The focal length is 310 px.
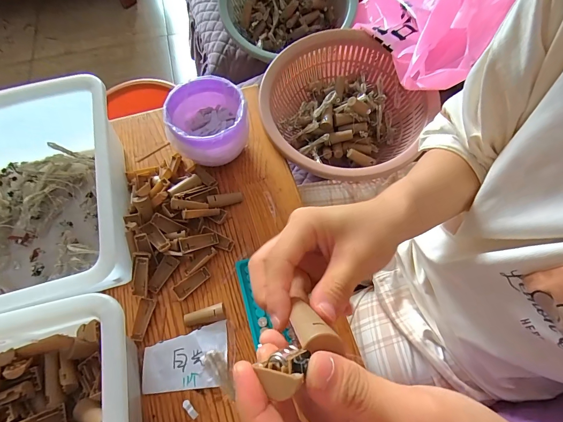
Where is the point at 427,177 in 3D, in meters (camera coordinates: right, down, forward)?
(0.129, -0.030, 0.275)

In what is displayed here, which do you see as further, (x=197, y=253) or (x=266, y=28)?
(x=266, y=28)

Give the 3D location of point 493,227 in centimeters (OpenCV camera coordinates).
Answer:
(19.3, 1.5, 28.2)

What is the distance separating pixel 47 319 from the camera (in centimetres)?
27.7

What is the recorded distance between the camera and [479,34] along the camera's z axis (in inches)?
18.13

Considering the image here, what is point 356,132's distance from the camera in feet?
1.78

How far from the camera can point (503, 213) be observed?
0.27 m

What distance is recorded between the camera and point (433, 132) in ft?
1.13

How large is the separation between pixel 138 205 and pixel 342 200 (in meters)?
0.29

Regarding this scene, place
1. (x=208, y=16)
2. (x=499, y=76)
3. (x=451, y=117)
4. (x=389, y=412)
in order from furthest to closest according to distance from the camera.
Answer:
(x=208, y=16), (x=451, y=117), (x=499, y=76), (x=389, y=412)

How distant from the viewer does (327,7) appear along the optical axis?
675 mm

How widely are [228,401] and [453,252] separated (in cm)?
30.0

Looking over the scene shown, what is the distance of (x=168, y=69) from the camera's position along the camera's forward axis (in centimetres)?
145.0

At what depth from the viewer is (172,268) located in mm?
416

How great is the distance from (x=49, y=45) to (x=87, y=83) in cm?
131.9

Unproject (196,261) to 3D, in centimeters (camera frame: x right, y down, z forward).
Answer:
(-11.6, 6.8, 42.3)

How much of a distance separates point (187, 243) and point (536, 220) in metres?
0.37

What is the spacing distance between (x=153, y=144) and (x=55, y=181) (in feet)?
0.47

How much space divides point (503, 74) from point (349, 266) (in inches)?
8.11

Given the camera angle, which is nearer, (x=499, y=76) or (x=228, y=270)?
(x=499, y=76)

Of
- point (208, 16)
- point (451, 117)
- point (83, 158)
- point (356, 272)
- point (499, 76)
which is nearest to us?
point (356, 272)

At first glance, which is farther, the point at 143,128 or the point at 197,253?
the point at 143,128

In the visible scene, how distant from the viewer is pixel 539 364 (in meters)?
0.29
